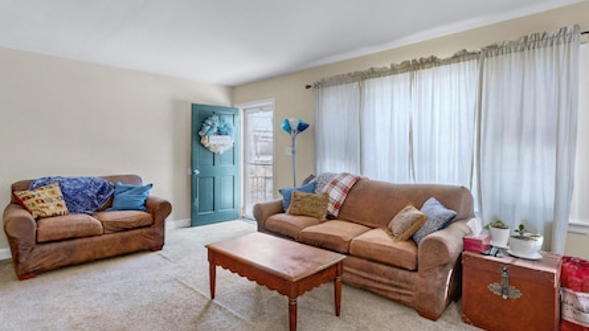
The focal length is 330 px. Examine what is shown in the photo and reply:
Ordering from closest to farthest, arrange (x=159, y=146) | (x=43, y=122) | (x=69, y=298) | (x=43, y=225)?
(x=69, y=298)
(x=43, y=225)
(x=43, y=122)
(x=159, y=146)

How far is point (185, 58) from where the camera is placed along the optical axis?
401cm

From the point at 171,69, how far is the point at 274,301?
3472 millimetres

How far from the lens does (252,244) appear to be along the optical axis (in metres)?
2.72

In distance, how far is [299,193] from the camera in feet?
12.4

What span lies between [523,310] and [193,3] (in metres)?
3.18

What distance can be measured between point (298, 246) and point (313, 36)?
2.11 meters

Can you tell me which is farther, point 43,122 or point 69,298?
point 43,122

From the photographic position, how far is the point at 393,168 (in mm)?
3742

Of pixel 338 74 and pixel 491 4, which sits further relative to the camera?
pixel 338 74

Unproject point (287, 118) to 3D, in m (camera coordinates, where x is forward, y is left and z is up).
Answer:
(4.86, 0.12, 0.71)

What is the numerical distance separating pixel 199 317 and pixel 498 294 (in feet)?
6.82

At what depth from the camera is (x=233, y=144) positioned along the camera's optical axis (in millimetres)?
5507

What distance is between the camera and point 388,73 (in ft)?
12.2

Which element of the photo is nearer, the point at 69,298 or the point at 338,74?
the point at 69,298

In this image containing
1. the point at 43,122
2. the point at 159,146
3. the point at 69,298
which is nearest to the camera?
the point at 69,298

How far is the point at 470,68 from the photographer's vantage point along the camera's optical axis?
10.4ft

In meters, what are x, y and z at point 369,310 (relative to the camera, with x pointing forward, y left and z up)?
(2.60, -0.56, -1.10)

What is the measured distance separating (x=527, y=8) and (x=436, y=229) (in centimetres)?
199

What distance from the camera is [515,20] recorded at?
2956 mm

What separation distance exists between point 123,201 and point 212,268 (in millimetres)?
1998

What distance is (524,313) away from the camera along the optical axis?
224cm

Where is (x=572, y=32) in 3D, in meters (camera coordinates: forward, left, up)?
(2.64, -2.15, 1.04)
